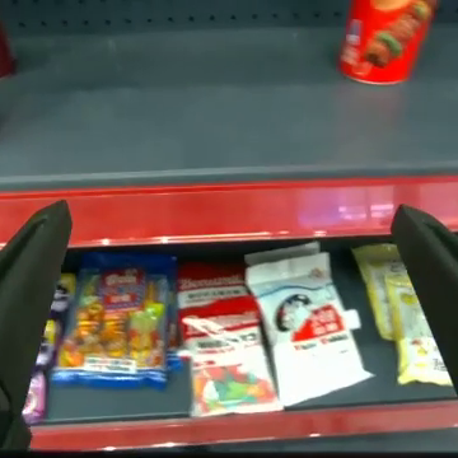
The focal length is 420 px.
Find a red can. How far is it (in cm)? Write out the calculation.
Pixel: (388, 23)
Endpoints: (347, 30), (420, 45)
Span in the image = sqrt((420 - 347)^2 + (45 - 30)^2) = 75 px
True span ≈ 6.5 cm
Depth = focal length * true span / span in the image = 420 * 6.5 / 75 = 36.4 cm
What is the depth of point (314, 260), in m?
0.687
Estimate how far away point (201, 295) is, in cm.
68.5
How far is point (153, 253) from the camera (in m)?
0.737
